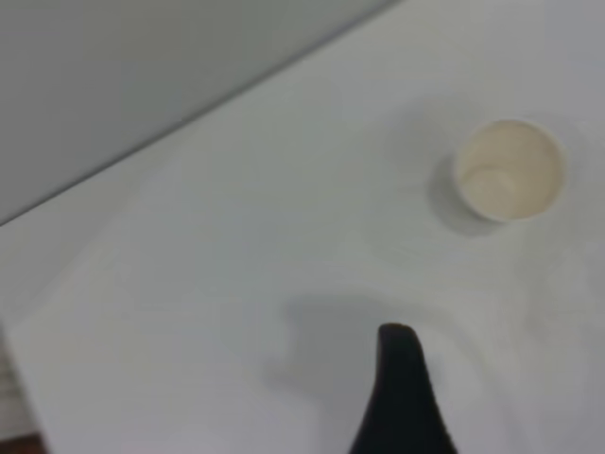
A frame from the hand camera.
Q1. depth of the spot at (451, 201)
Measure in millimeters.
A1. 600

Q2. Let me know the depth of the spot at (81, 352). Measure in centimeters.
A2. 64.1

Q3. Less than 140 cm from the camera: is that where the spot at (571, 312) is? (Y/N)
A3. Y

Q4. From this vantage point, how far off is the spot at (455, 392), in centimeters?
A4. 57.7

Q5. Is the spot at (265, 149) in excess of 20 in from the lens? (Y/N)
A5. Y

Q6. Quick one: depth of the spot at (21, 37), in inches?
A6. 16.9

